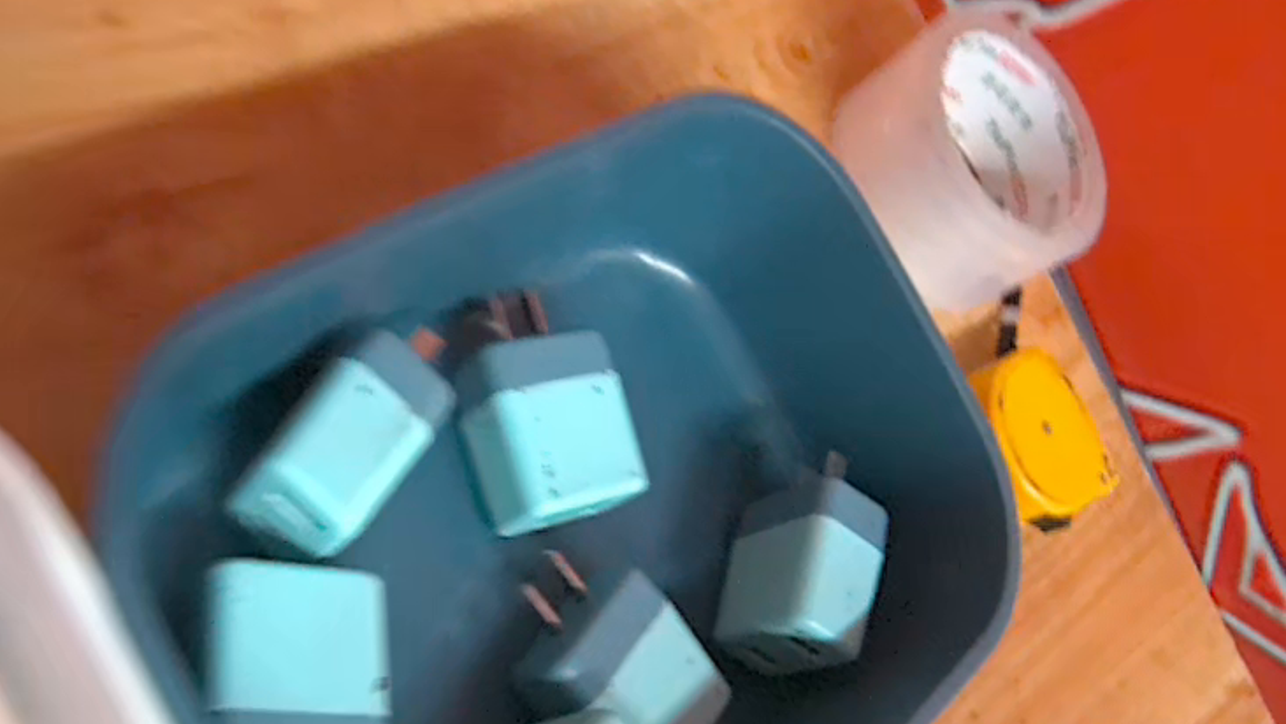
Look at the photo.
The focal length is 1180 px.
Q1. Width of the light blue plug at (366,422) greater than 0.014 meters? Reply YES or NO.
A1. YES

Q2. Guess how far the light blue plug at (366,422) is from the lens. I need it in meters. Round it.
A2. 0.27 meters

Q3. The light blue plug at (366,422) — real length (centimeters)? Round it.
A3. 5 centimeters

